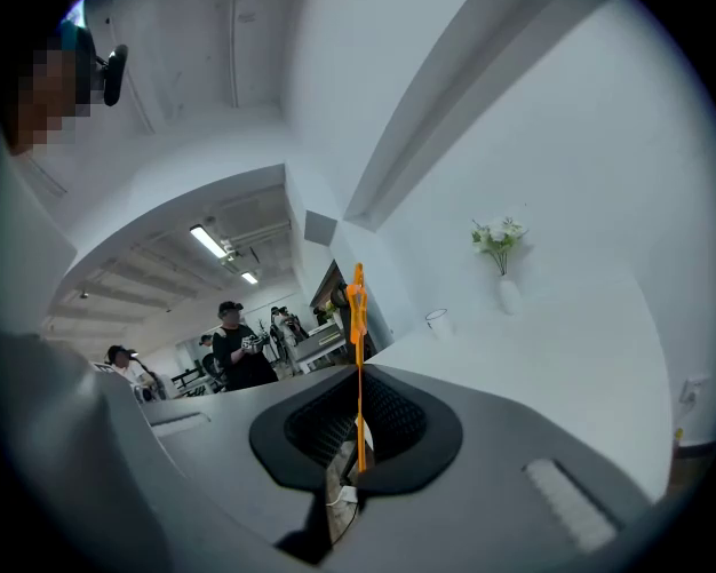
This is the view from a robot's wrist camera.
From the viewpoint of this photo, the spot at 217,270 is 152 in away.
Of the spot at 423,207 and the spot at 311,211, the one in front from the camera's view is the spot at 423,207.
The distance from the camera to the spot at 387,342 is 41 in.
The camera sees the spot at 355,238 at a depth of 39 in.
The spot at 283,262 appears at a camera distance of 193 in.
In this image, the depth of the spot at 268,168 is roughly 40 in.
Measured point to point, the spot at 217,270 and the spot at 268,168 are 166 in apart.
